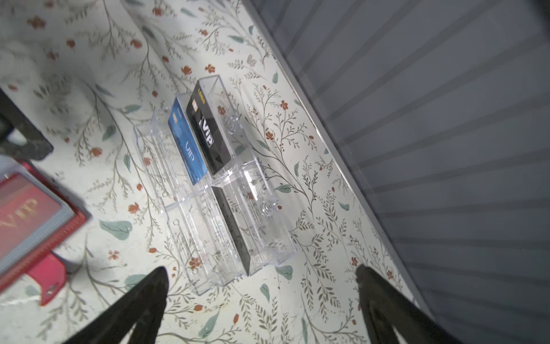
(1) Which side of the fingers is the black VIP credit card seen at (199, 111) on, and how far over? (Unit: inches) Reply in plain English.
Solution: The side-to-side move that centers the gripper on the black VIP credit card seen at (199, 111) is 3.0 inches left.
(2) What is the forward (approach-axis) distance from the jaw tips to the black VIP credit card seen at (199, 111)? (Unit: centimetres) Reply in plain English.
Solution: Counting only the direction the gripper points, the black VIP credit card seen at (199, 111) is ahead of the jaw tips by 15.6 centimetres.
